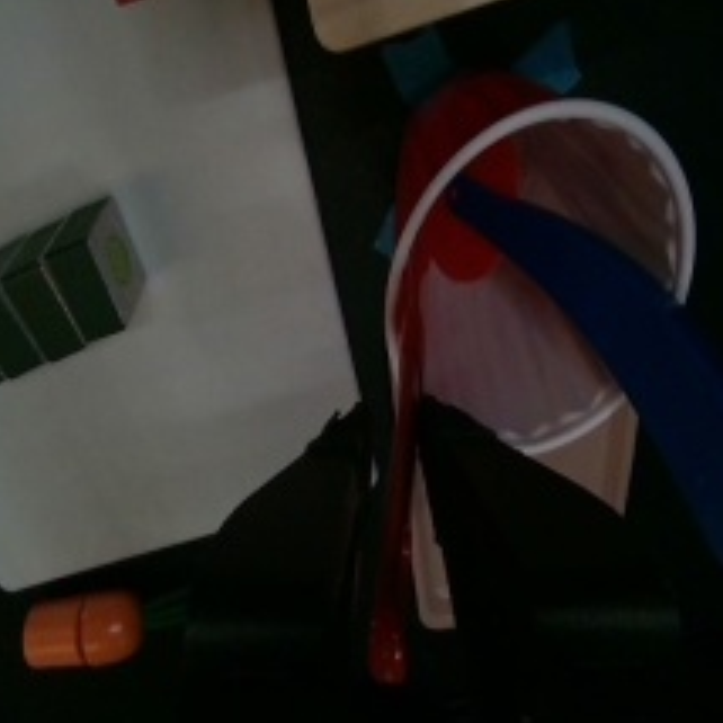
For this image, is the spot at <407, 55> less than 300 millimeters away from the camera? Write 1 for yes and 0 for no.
1

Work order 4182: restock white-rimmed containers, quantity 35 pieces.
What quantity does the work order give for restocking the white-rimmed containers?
The work order gives a quantity of 35 pieces.

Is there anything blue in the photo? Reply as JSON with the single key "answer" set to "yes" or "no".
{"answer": "yes"}

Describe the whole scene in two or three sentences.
A dark gripper reaches over a dark surface, with a thin red handle-like object between its fingers and a white-rimmed container just ahead. A blue curved object leans into the container from the right. To the left are a pale flat sheet or board with a green boxy item on it and, below that, an orange toy-like piece with a green end.

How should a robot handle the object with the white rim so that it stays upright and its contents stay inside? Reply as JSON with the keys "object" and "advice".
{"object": "white-rimmed container", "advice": "Hold it gently without squeezing, keep it level, and move it slowly so the items inside don't tip it over."}

